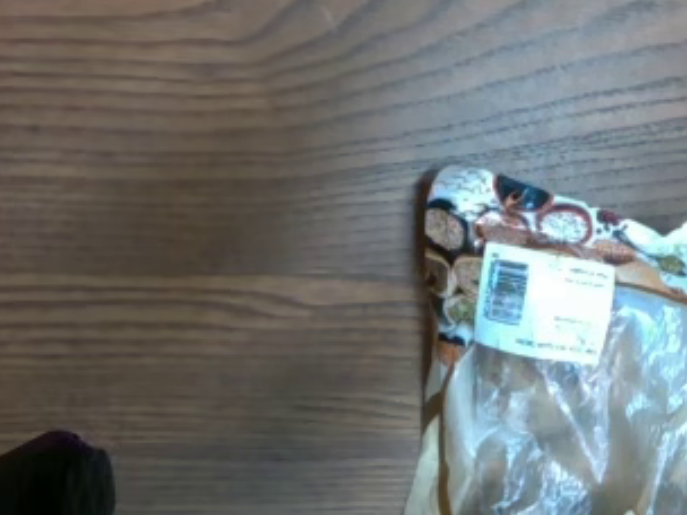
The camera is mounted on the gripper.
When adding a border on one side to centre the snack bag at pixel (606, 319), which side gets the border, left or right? right
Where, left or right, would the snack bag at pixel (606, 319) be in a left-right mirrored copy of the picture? left
